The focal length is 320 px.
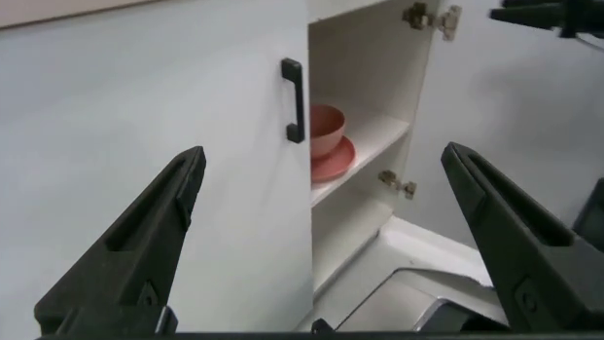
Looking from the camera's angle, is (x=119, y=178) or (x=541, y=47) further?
(x=541, y=47)

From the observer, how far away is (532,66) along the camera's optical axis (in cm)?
56.7

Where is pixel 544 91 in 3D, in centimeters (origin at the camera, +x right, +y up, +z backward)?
(43.9, 14.3, -57.5)

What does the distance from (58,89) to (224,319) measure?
1.190ft

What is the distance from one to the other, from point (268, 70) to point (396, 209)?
0.694m

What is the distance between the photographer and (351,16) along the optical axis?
0.720 meters

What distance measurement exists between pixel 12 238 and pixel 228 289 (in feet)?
0.849

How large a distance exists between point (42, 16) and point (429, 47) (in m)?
0.636

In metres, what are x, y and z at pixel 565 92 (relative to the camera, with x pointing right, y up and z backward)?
(0.465, 0.137, -0.559)

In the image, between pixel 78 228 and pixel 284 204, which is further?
pixel 284 204

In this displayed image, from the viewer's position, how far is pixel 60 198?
0.229 meters

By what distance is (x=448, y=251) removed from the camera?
0.955m

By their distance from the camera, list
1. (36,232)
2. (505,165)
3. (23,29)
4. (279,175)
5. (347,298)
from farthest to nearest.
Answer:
1. (347,298)
2. (505,165)
3. (279,175)
4. (36,232)
5. (23,29)

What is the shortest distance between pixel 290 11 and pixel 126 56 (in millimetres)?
164

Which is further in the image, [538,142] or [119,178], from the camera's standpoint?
[538,142]

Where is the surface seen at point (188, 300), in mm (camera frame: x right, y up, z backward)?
(-135, -155, -376)

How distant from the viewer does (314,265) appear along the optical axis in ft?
2.547

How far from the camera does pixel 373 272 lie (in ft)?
2.932

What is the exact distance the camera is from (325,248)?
814mm

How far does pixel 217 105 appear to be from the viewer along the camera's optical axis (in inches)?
11.71

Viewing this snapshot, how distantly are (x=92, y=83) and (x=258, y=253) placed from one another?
0.302 m

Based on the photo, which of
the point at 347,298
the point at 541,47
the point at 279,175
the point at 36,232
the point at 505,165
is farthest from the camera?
the point at 347,298

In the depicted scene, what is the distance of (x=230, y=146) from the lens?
1.085 ft
